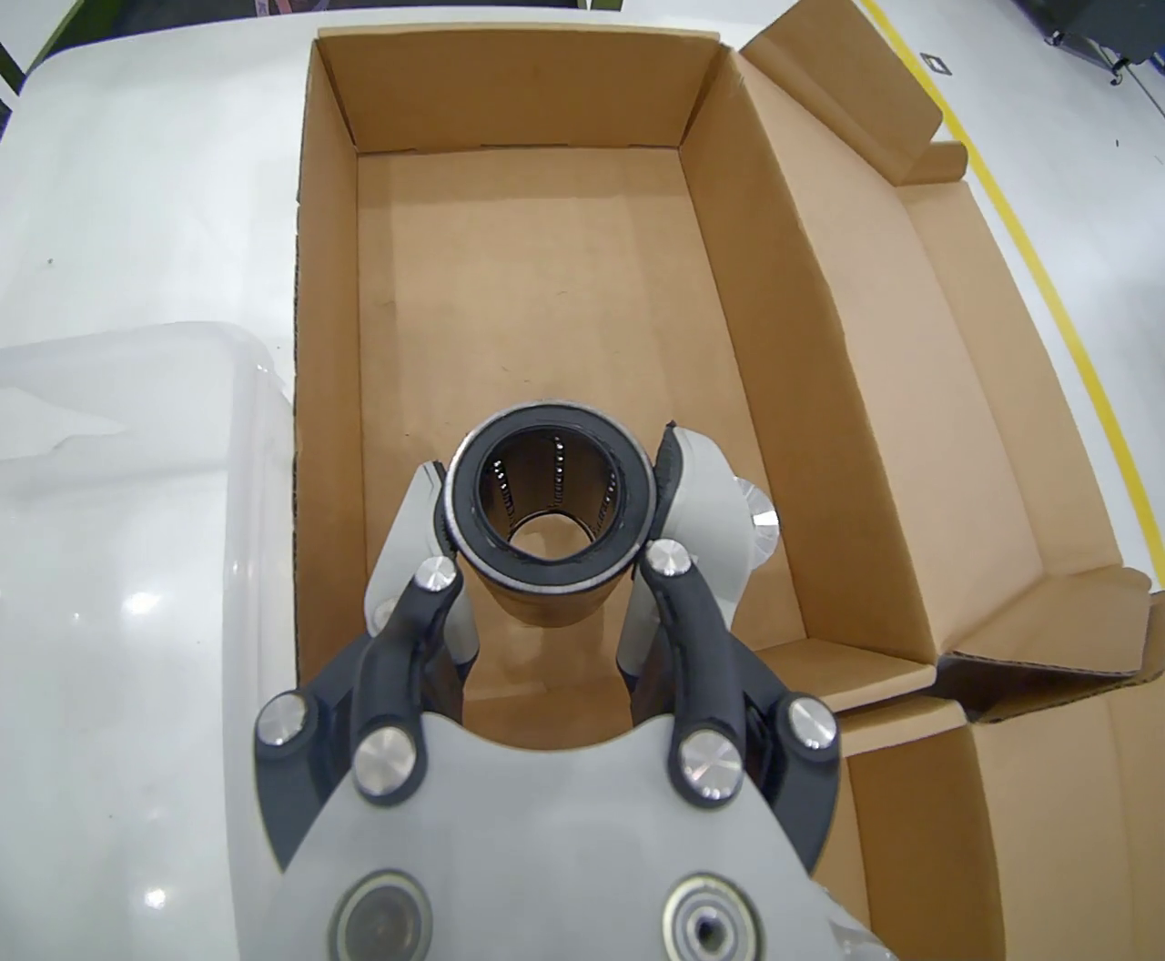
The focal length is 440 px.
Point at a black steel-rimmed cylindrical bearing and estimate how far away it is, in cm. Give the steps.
Position in the image: (473, 535)
Endpoints: (487, 420), (614, 581)
Span in the image = sqrt((614 - 487)^2 + (581 - 420)^2) = 205 px
True span: about 5.1 cm
Distance = focal length * true span / span in the image = 440 * 5.1 / 205 = 10.9 cm
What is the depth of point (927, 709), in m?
0.141
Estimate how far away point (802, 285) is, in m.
0.192
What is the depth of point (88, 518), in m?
0.191
